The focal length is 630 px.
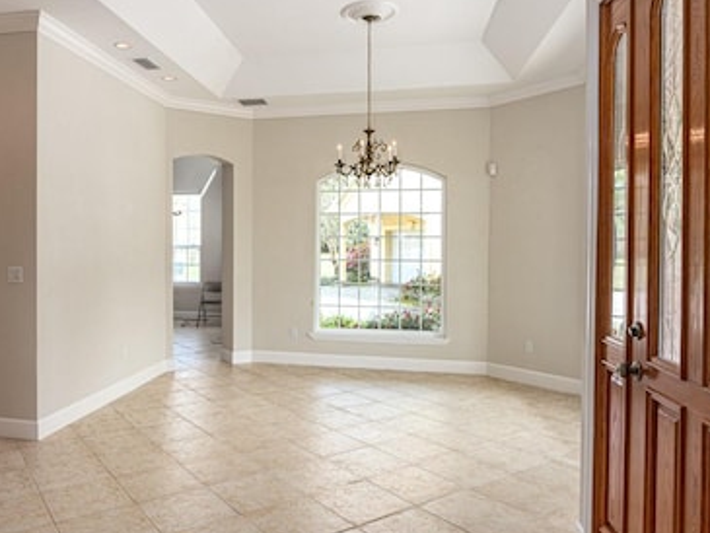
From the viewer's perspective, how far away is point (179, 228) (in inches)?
438

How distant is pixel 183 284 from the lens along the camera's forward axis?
1091 centimetres

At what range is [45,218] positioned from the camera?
14.0 feet

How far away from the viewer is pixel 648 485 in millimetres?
2275

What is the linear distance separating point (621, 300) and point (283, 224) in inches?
198

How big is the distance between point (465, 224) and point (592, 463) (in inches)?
171

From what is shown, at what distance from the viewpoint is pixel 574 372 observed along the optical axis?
6.27 m

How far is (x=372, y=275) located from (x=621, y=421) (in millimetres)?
4885

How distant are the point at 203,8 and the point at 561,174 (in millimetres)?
3634

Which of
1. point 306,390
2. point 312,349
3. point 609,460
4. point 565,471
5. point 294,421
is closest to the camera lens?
point 609,460

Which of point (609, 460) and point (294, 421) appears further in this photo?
point (294, 421)

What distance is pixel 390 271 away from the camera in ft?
24.0

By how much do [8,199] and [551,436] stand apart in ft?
14.2

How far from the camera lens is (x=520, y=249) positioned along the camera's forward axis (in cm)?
666

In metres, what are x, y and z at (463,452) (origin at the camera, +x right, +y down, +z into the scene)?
(0.72, 1.27, 4.47)

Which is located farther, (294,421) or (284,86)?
(284,86)

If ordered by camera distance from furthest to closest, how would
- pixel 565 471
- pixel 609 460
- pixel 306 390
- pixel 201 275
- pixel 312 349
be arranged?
pixel 201 275, pixel 312 349, pixel 306 390, pixel 565 471, pixel 609 460

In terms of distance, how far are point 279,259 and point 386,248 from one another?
1238mm

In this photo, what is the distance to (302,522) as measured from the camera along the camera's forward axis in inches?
127

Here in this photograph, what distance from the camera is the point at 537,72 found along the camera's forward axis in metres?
5.95

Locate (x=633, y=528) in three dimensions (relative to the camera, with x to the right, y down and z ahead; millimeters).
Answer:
(964, 922, 2404)

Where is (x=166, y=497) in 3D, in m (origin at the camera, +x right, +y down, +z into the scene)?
(-1.07, 1.29, 3.45)

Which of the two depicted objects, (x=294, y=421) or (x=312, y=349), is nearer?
(x=294, y=421)
